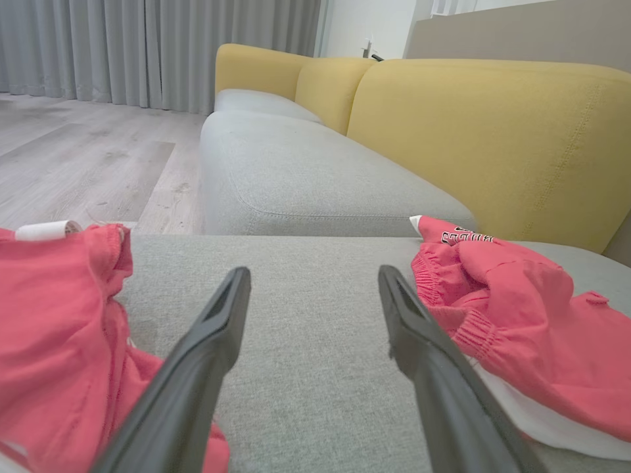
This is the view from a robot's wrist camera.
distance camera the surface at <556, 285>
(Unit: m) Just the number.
0.258
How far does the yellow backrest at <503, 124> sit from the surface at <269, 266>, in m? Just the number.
0.701
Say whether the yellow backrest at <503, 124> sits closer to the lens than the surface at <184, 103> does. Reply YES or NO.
YES
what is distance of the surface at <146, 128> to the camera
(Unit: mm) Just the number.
2292
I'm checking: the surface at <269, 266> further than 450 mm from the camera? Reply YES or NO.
NO
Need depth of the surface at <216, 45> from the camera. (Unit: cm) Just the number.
302.1
